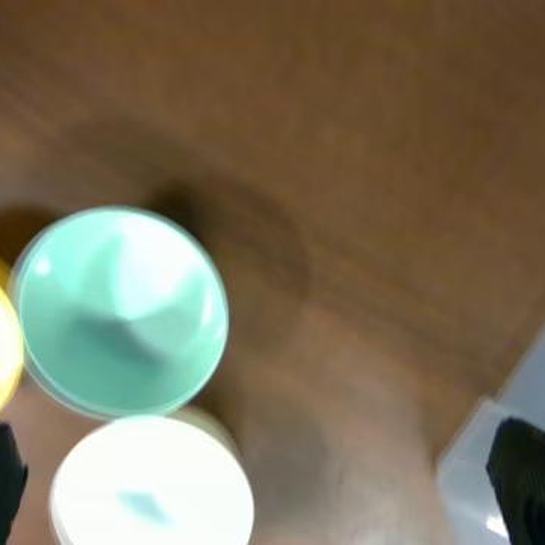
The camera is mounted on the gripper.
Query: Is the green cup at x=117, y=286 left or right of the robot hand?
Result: left
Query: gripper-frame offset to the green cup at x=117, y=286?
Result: 9.2 cm to the left, 7.3 cm down, 20.7 cm forward
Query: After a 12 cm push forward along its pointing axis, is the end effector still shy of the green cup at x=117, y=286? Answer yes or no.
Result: yes
